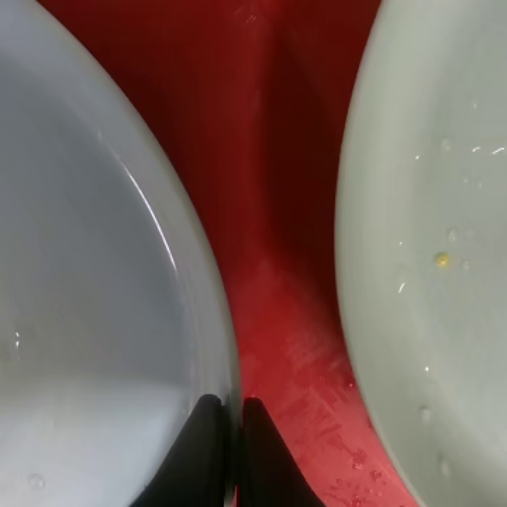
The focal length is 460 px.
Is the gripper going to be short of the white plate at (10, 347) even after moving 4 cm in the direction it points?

no

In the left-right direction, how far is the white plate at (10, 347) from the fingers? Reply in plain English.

I need to move sideways to line up with the white plate at (10, 347), and the move is 52 mm to the left.

